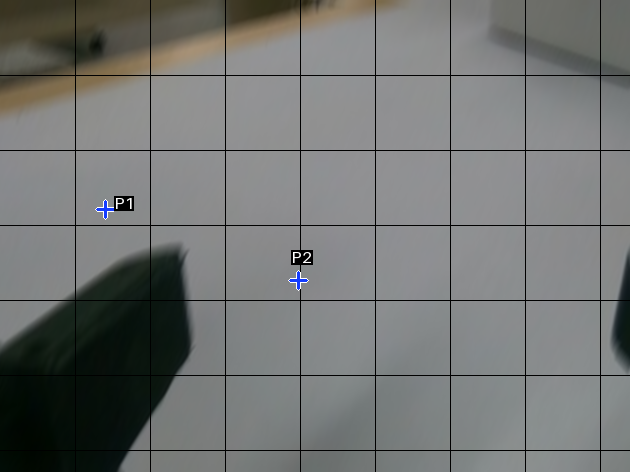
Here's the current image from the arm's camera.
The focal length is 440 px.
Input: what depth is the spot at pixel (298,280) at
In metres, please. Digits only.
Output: 0.202
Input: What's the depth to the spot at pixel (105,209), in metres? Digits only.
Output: 0.245
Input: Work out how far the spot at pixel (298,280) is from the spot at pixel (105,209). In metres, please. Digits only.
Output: 0.117
